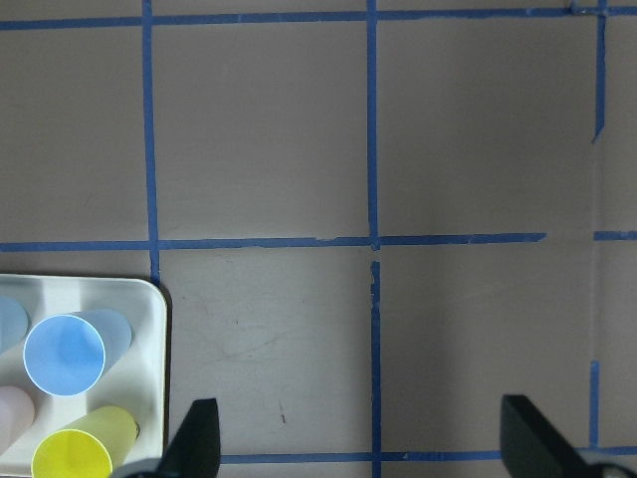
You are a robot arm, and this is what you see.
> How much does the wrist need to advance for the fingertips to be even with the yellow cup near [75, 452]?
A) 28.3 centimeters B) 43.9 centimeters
A
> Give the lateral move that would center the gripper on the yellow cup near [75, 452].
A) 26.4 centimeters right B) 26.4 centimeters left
B
